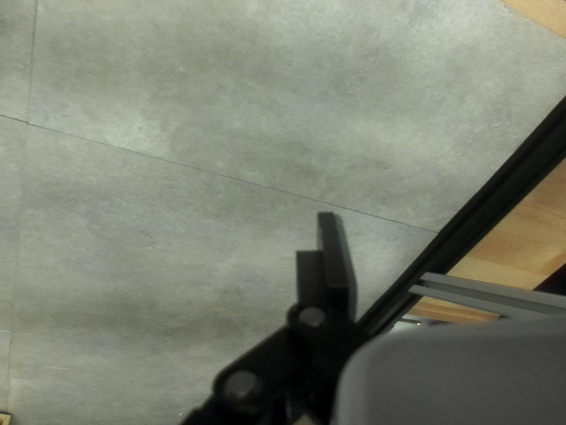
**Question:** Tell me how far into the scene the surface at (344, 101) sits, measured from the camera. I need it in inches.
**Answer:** About 10.9 inches

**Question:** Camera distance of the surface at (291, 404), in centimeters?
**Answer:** About 10.4 centimeters

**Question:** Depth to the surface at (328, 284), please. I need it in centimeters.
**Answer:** About 11.3 centimeters

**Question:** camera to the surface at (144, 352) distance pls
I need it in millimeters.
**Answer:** About 453 millimeters

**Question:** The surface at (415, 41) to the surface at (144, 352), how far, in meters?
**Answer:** About 0.369 meters

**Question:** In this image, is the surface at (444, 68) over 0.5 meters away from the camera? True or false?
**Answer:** False

